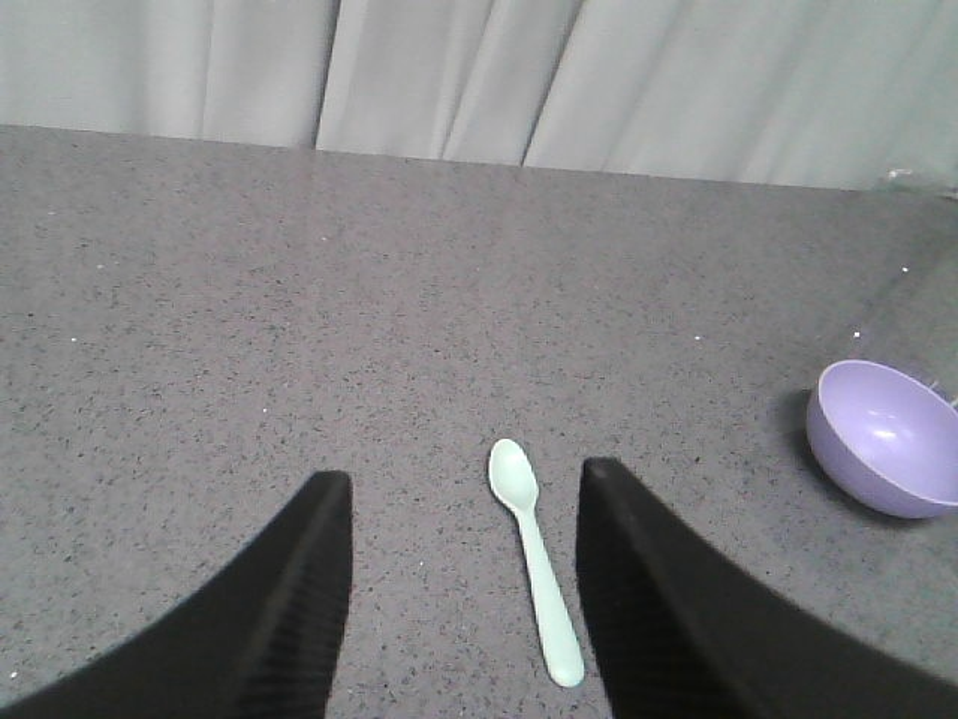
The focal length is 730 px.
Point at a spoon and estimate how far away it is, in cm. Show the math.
Position in the image: (511, 471)
Edge pixels: (499, 439), (575, 684)
Span in pixels = sqrt((575 - 499)^2 + (684 - 439)^2) = 257 px
Actual span: about 15.9 cm
Depth = focal length * actual span / span in pixels = 730 * 15.9 / 257 = 45.2 cm
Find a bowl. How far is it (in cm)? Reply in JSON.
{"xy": [883, 435], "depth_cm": 61.2}
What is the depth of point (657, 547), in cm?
8.9
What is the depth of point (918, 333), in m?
0.77
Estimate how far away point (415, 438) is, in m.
0.51
